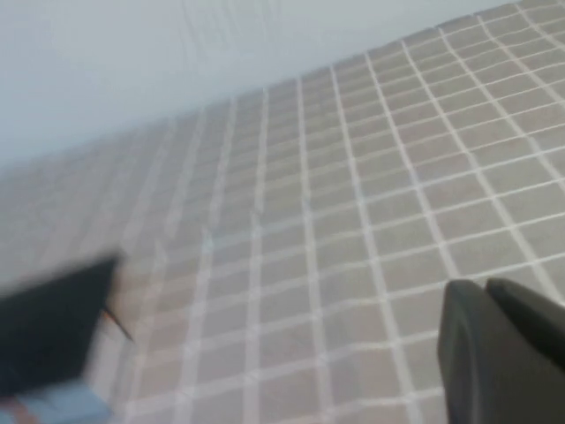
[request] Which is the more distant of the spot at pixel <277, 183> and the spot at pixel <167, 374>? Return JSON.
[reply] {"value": "spot at pixel <277, 183>"}
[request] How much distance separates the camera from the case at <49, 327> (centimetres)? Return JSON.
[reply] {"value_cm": 41.2}
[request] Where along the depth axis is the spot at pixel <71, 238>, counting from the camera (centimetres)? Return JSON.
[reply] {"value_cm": 59.8}
